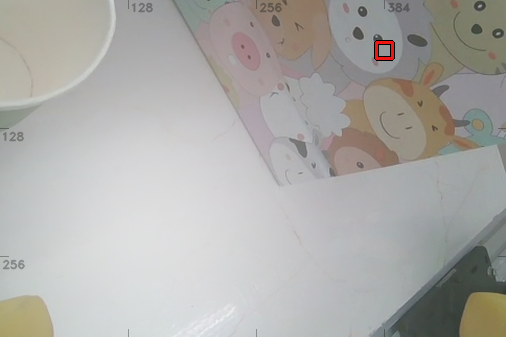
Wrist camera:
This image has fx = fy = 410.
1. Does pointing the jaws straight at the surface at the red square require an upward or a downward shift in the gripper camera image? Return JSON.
{"estimate": "up"}
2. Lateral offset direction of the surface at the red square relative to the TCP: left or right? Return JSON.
{"estimate": "right"}
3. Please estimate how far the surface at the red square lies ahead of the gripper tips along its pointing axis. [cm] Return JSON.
{"estimate_cm": 15.7}
